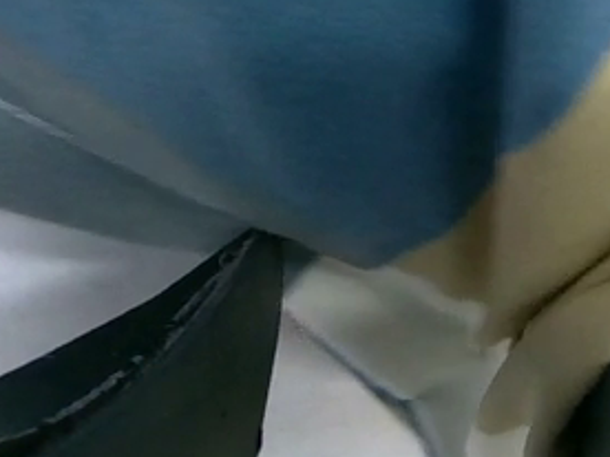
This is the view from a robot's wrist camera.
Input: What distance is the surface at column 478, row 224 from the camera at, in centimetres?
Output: 13.4 centimetres
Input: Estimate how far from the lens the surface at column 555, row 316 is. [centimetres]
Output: 11.4 centimetres
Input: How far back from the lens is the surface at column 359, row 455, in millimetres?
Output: 218 millimetres
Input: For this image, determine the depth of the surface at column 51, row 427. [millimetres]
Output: 75 millimetres
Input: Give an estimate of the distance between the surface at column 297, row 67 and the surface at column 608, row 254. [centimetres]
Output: 5.4 centimetres
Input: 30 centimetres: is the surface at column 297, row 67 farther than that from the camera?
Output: nope
